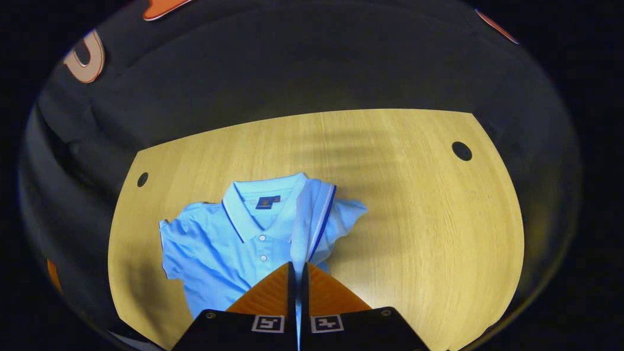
- Locate the collar and estimate the distance from the camera (inches).
- column 264, row 201, 12 in
- how far away is the sleeve seen at column 308, row 225 from the spot at column 390, row 137
Round it.
- About 12 in, straight-line.
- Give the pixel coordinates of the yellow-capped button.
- There isn't a yellow-capped button in this view.
